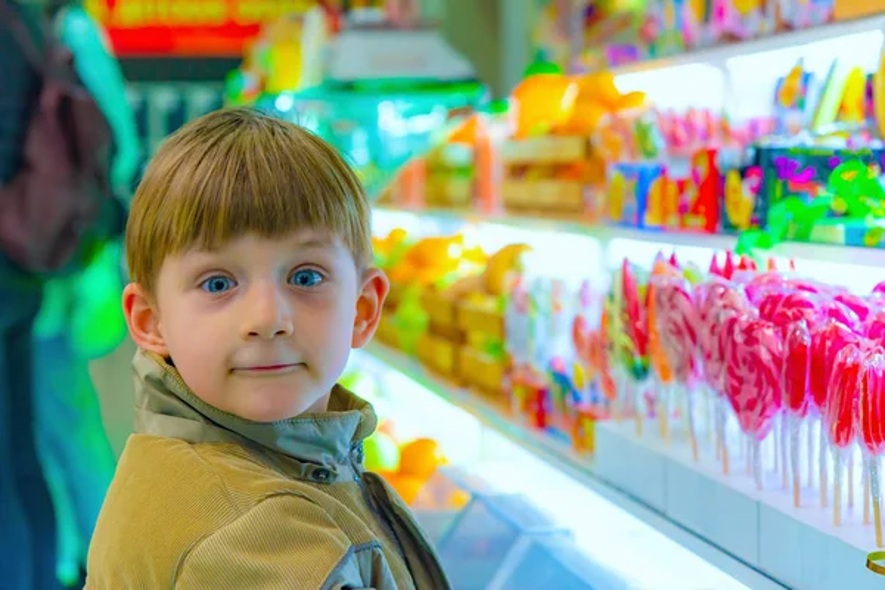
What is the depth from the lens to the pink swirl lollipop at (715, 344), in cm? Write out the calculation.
Opposite edges: (719, 278), (720, 394)
True size across the line of sight: about 18.2 cm
Apparent size = sqrt((720 - 719)^2 + (394 - 278)^2) = 116 px
Focal length: about 1320 px
Distance from the camera = focal length * true size / apparent size = 1320 * 18.2 / 116 = 207.1 cm
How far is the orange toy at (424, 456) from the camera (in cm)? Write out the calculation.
Opposite edges: (399, 459), (445, 459)
True size across the line of sight: about 12.7 cm
Apparent size = 445 - 399 = 46 px
Distance from the camera = focal length * true size / apparent size = 1320 * 12.7 / 46 = 364.4 cm
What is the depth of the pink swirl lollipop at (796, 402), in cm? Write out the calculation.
Opposite edges: (800, 320), (793, 505)
True size across the line of sight: about 26.0 cm
Apparent size = sqrt((800 - 793)^2 + (505 - 320)^2) = 185 px
Distance from the camera = focal length * true size / apparent size = 1320 * 26.0 / 185 = 185.5 cm
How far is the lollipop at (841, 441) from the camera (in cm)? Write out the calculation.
Opposite edges: (846, 345), (833, 524)
True size across the line of sight: about 23.3 cm
Apparent size = sqrt((846 - 833)^2 + (524 - 345)^2) = 179 px
Distance from the camera = focal length * true size / apparent size = 1320 * 23.3 / 179 = 171.8 cm
